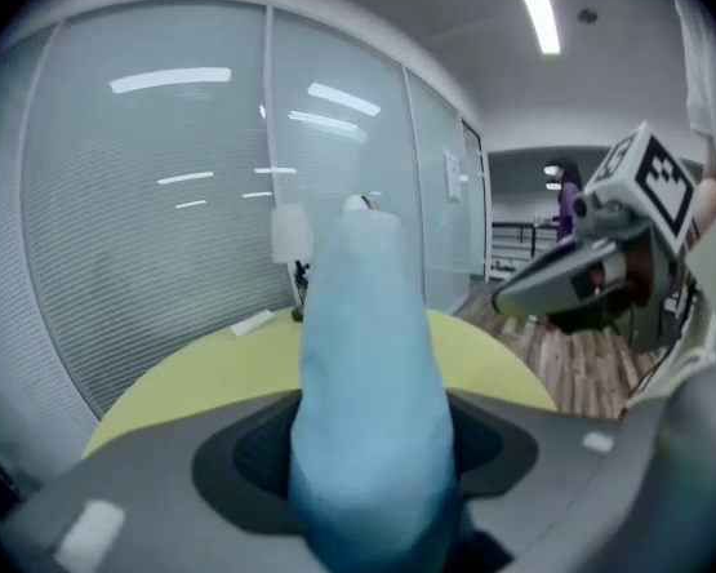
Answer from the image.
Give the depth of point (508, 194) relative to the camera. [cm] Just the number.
303
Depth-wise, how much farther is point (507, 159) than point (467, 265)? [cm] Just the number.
48
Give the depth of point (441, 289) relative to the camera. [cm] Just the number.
182
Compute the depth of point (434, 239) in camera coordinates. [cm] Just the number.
159
